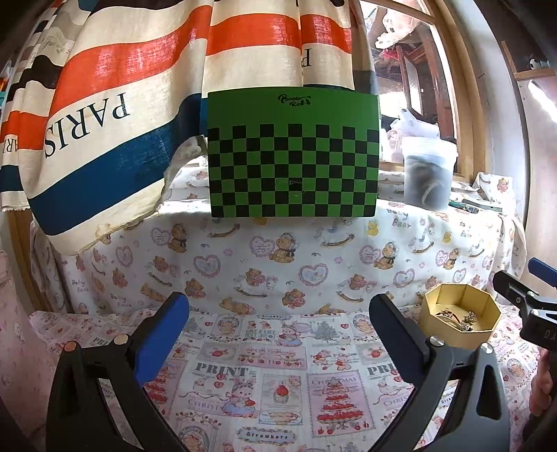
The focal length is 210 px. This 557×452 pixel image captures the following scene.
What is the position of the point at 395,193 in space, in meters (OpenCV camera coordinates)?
(0.205, -0.067, 0.325)

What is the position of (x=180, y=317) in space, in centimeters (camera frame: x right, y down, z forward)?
(-4.9, 4.3, 9.4)

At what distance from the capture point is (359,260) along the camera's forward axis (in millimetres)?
250

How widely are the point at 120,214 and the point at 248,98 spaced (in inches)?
8.08

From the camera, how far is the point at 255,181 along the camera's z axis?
0.20 meters

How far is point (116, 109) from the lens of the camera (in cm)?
16.8

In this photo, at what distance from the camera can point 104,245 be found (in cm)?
24.5

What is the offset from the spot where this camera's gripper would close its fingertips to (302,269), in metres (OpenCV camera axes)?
(0.031, 0.010, 0.124)

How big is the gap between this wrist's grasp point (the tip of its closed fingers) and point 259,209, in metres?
0.10

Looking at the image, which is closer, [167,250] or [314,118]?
[314,118]

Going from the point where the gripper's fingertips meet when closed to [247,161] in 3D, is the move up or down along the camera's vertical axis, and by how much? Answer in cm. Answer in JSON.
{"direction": "up", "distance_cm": 10.2}

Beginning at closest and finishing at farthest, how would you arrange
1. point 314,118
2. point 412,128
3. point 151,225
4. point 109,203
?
point 314,118
point 109,203
point 151,225
point 412,128

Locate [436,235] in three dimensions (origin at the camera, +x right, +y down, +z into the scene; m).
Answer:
(0.223, 0.004, 0.238)

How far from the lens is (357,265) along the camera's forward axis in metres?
0.25

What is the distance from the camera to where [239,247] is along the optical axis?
24.6cm

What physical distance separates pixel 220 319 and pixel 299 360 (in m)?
0.12

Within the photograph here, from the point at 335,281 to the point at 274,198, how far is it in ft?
0.44

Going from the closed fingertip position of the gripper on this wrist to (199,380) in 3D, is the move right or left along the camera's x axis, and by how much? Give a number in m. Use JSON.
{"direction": "left", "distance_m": 0.074}

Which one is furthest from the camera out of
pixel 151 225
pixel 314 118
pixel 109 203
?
pixel 151 225

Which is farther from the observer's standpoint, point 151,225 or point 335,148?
point 151,225

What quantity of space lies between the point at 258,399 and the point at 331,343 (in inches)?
4.32

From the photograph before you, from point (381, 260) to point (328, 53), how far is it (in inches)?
12.48

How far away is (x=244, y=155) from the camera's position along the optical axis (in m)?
0.19

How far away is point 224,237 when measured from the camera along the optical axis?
0.24 meters

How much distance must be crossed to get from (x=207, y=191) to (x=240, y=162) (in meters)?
0.16

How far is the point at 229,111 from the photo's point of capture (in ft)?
0.58
